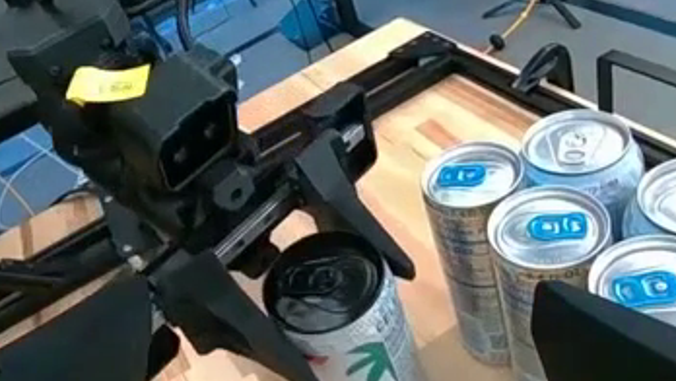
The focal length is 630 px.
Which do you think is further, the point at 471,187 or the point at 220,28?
the point at 220,28

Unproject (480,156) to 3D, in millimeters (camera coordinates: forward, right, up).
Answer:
(338, 75, 18)

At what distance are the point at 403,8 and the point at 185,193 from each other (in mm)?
2709

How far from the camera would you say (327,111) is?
0.32 meters

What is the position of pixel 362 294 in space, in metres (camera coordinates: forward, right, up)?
(0.262, 0.010, -0.043)

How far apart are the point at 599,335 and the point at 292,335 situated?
0.600 ft

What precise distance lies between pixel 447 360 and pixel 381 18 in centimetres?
259.3

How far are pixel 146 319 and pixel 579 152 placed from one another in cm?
28.6

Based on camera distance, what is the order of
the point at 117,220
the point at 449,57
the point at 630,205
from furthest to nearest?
the point at 449,57 > the point at 117,220 > the point at 630,205

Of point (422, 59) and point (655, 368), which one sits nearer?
point (655, 368)

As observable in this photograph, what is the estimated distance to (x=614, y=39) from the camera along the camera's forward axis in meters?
2.21

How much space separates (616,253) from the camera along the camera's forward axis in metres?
0.27

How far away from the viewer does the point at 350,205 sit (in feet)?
0.97

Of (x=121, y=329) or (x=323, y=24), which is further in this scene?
(x=323, y=24)

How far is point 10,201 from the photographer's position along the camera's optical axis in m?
2.37

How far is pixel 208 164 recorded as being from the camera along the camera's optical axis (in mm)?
302

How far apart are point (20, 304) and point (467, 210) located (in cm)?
51.0

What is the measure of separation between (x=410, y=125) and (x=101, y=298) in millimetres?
614

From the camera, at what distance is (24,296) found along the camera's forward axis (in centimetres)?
63.0

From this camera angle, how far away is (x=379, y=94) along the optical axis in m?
0.73

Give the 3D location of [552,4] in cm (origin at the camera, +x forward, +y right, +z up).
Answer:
(250.0, 83.1, 72.1)

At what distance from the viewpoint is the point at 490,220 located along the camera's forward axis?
0.987ft

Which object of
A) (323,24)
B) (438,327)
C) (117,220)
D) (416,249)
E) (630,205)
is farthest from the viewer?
(323,24)
